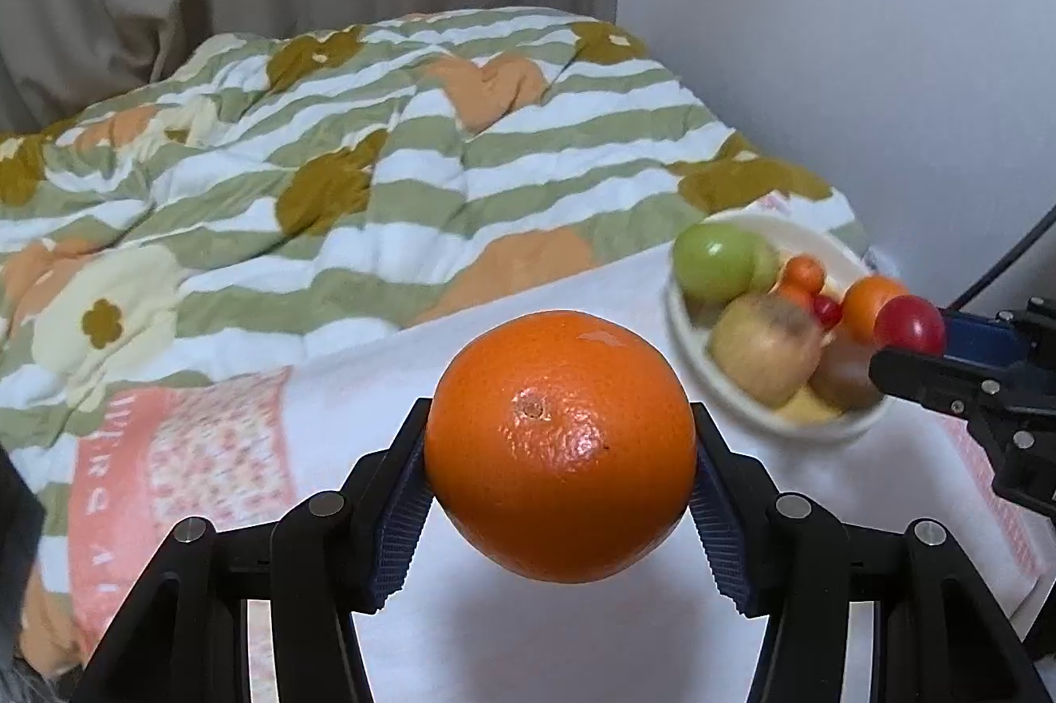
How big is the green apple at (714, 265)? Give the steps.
Physical span ≈ 5.1 cm
Edges: (714, 222), (714, 302)
Span in pixels = 302 - 222 = 80 px
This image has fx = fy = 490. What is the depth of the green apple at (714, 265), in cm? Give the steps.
Distance from the camera = focal length × physical span / span in pixels = 490 × 5.1 / 80 = 31.2 cm
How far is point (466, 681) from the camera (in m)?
0.189
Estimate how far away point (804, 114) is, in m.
0.850
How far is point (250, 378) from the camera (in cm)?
31.3
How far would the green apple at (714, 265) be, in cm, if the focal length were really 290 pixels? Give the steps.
Distance from the camera = focal length × physical span / span in pixels = 290 × 5.1 / 80 = 18.5 cm
